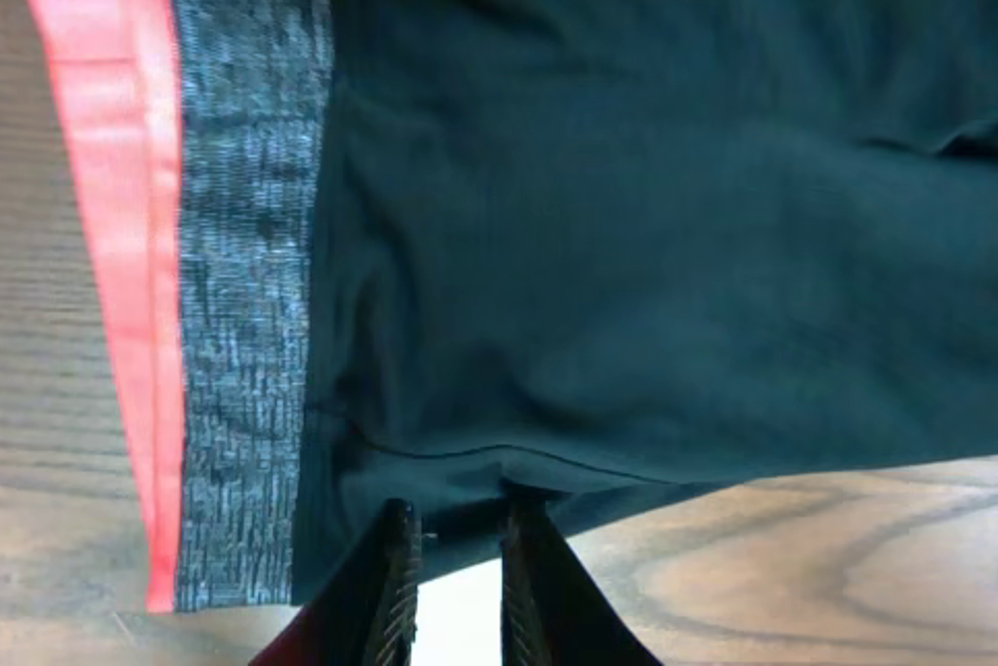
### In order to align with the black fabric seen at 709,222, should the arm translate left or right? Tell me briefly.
The answer is right.

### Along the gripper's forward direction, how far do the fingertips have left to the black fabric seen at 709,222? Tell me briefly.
It's 13.4 cm.

